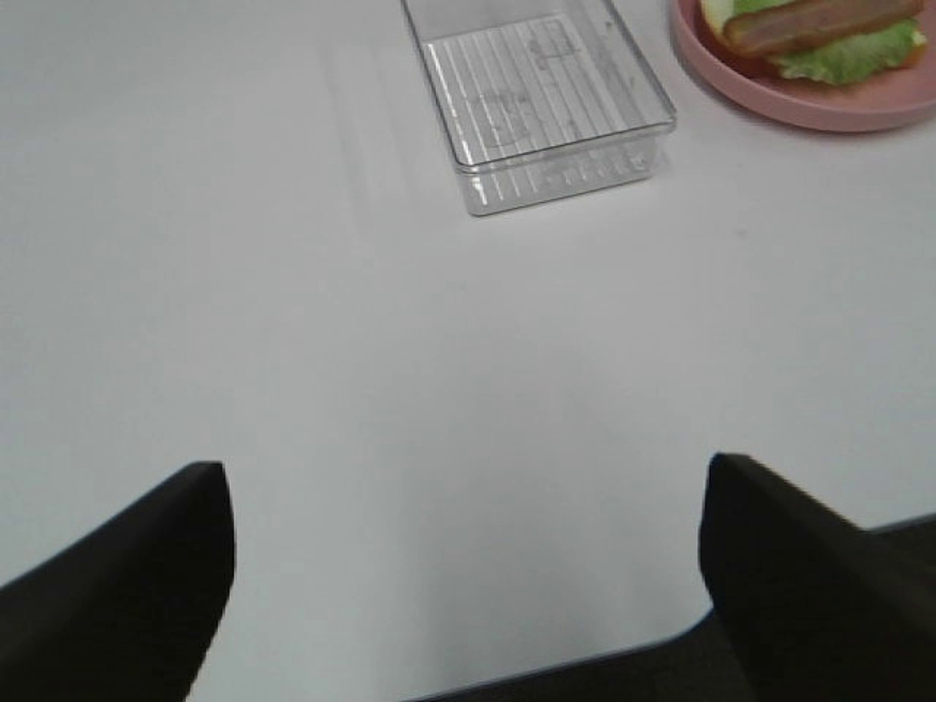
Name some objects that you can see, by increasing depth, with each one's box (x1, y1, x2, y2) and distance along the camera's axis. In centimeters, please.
1. green lettuce: [734, 0, 921, 85]; 46.7 cm
2. pink plate: [671, 0, 936, 132]; 47.3 cm
3. clear plastic tray: [402, 0, 676, 215]; 50.2 cm

